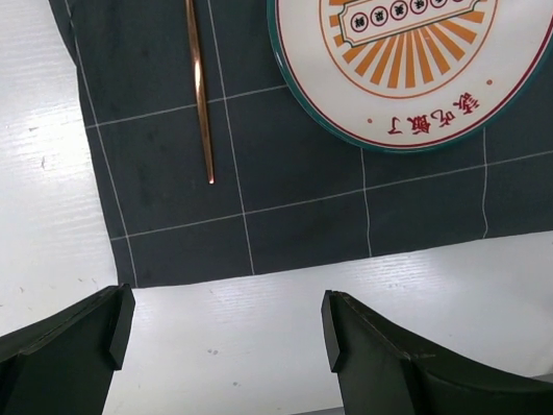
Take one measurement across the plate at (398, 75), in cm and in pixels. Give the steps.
Real size: about 17.4 cm
Opposite edges: (283, 75), (531, 75)
Size in the image = 531 - 283 = 248 px
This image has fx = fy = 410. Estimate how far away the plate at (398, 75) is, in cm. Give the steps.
Distance = focal length * real size / size in the image = 410 * 17.4 / 248 = 28.8 cm
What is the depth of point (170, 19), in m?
0.28
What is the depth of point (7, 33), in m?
0.28
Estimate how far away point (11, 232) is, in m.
0.33
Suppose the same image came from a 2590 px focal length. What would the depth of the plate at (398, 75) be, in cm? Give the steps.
Distance = focal length * real size / size in the image = 2590 * 17.4 / 248 = 181.7 cm
